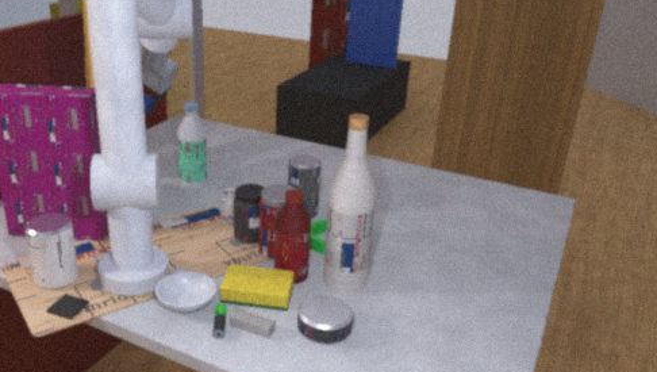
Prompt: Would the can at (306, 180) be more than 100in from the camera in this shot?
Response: No

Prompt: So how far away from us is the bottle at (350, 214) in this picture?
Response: It's about 39.9in away.

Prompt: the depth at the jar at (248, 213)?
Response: Depth: 45.6in.

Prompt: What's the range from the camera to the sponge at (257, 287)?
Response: 40.1in or so.

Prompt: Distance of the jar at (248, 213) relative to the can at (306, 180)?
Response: It's about 6.1in.

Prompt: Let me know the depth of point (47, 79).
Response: It's about 55.4in away.

